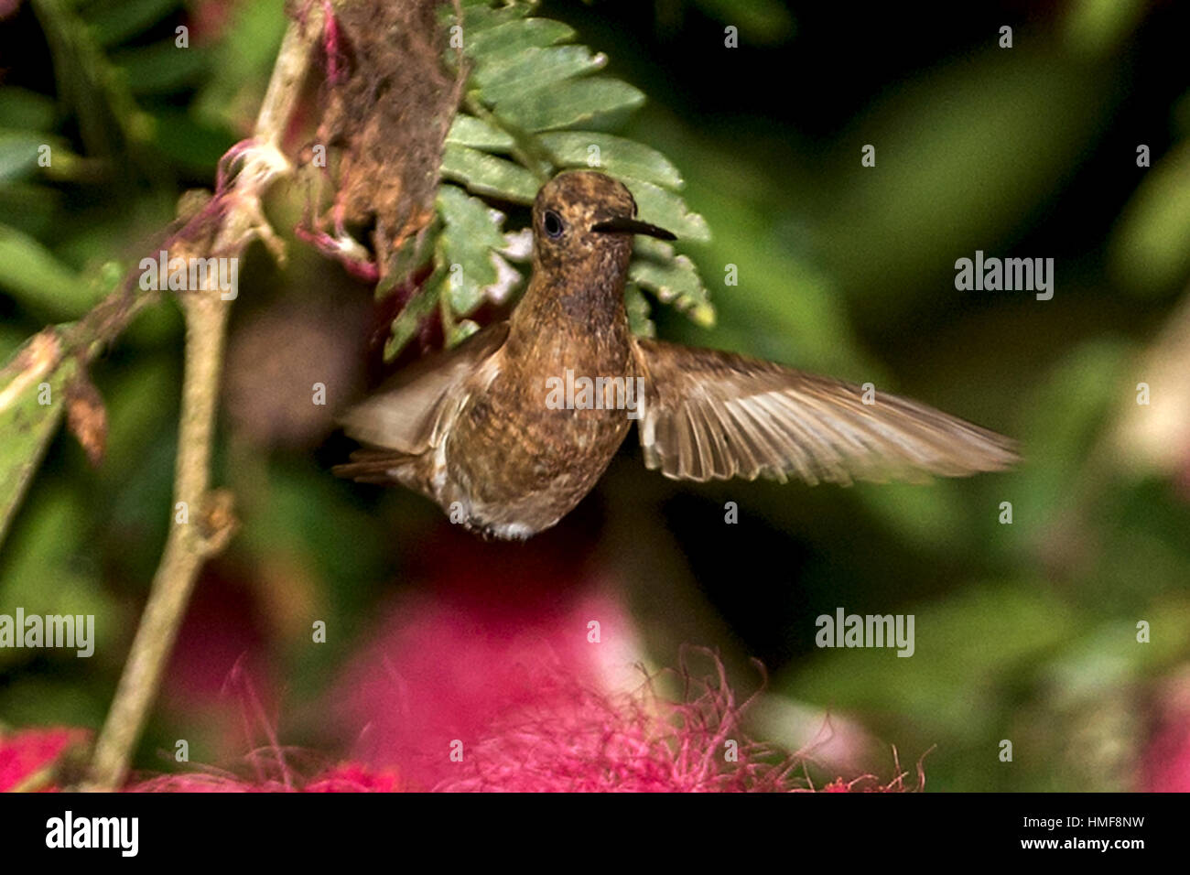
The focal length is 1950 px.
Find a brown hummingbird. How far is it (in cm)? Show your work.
Location: (606, 380)
Opposite edges: (353, 408), (1011, 442)
Size in pixels = sqrt((1011 - 353)^2 + (442 - 408)^2) = 659 px
True size ≈ 9.1 cm
Depth = focal length * true size / size in pixels = 1950 * 9.1 / 659 = 26.9 cm
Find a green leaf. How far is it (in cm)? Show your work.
Location: (571, 103)
Opposite edges: (500, 114), (642, 93)
Size in pixels = sqrt((642 - 500)^2 + (114 - 93)^2) = 144 px
True size ≈ 2.0 cm
Depth = focal length * true size / size in pixels = 1950 * 2.0 / 144 = 27.1 cm
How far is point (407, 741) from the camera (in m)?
0.349
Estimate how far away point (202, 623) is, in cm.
36.7
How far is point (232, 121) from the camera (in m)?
0.314
